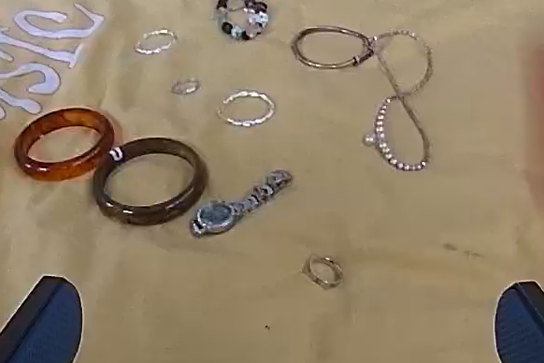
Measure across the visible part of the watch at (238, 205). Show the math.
True size: about 7.0 cm
Opposite edges: (190, 228), (290, 182)
Apparent size = sqrt((290 - 190)^2 + (228 - 182)^2) = 110 px
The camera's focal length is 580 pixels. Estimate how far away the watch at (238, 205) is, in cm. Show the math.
Distance = focal length * true size / apparent size = 580 * 7.0 / 110 = 36.9 cm
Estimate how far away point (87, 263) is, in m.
0.313
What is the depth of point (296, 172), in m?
0.376
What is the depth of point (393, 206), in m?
0.346
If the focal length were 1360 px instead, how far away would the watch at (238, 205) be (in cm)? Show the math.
Distance = focal length * true size / apparent size = 1360 * 7.0 / 110 = 86.5 cm
